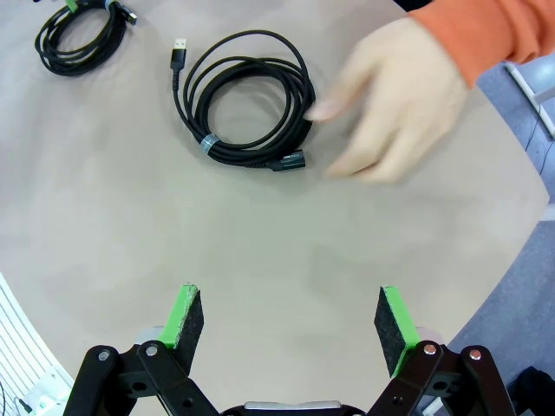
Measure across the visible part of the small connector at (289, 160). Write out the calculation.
True span ≈ 3.5 cm
Opposite edges: (267, 167), (305, 157)
Span in pixels = sqrt((305 - 267)^2 + (167 - 157)^2) = 39 px
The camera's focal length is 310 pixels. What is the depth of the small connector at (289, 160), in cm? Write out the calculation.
Distance = focal length * true span / span in pixels = 310 * 3.5 / 39 = 27.8 cm
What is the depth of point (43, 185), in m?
0.29
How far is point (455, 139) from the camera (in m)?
0.30
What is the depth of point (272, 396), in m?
0.29
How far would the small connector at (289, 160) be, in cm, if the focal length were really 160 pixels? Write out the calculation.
Distance = focal length * true span / span in pixels = 160 * 3.5 / 39 = 14.4 cm
